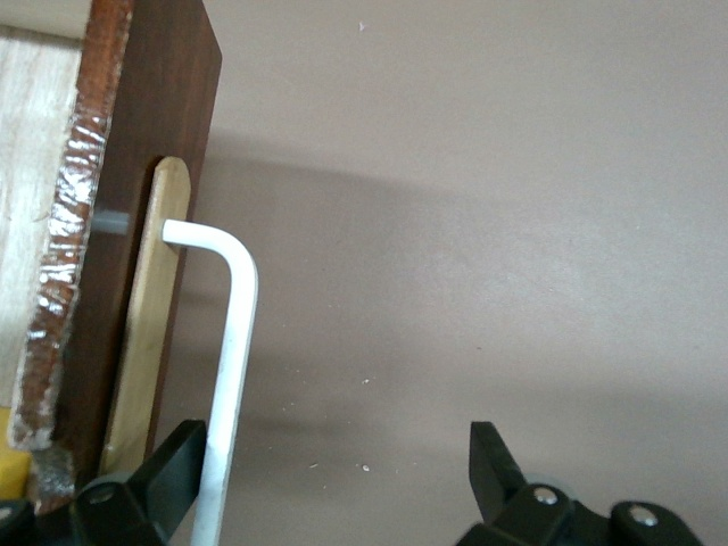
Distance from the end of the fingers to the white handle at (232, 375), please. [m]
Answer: 0.053 m.
